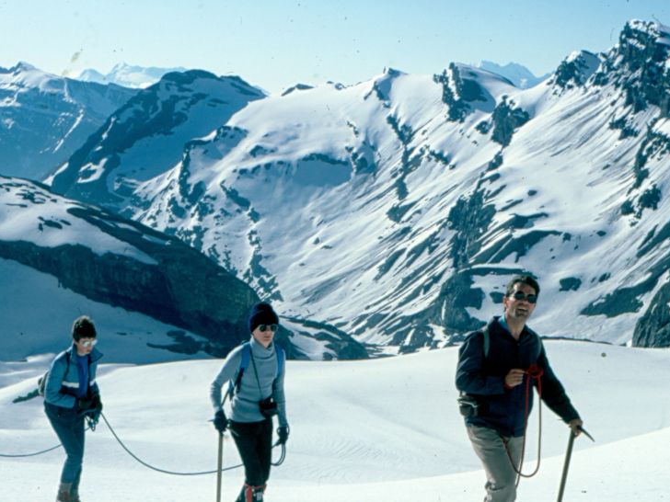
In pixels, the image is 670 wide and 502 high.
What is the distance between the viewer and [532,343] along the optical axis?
29.7ft

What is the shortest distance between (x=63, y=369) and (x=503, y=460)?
6204 mm

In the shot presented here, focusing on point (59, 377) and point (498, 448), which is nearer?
point (498, 448)

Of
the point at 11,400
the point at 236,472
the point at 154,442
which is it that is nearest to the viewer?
the point at 236,472

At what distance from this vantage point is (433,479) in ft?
57.9

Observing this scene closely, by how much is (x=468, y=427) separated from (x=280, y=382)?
2944 millimetres

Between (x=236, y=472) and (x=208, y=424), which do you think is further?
(x=208, y=424)

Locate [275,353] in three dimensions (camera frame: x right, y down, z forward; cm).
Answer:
(-76, 132, 1127)

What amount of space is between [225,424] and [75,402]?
2467 mm

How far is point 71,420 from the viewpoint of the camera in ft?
39.7

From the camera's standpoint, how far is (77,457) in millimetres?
12284

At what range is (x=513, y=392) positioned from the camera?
9014 millimetres

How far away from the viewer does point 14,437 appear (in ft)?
98.6

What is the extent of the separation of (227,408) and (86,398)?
2152 millimetres

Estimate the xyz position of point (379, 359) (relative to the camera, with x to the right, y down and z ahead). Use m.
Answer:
(2.42, 5.92, 47.61)

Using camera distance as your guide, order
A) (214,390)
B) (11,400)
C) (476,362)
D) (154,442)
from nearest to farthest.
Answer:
(476,362) → (214,390) → (154,442) → (11,400)

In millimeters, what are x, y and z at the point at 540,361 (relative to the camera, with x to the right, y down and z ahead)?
(2171, 1171, 9262)

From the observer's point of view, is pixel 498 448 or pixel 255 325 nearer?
pixel 498 448

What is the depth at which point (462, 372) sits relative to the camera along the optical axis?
8.92 meters

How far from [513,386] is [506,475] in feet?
3.09

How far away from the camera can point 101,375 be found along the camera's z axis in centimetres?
6446

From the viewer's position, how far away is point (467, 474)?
17.8 meters

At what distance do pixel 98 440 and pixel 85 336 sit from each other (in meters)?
17.0
